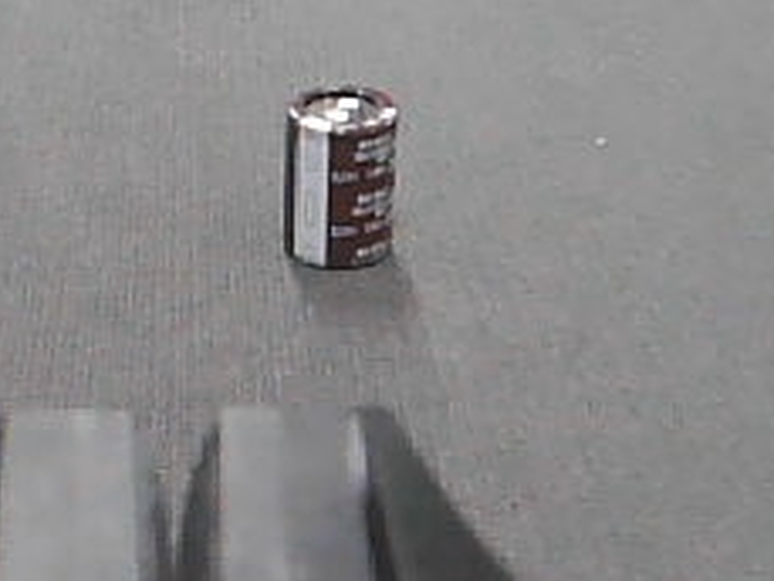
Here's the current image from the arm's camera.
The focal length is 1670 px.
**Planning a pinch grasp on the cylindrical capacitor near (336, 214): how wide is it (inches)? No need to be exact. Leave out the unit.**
1

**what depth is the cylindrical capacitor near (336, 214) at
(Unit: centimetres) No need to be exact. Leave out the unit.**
44

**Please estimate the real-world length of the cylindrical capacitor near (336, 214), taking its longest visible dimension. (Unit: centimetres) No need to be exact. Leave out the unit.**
5

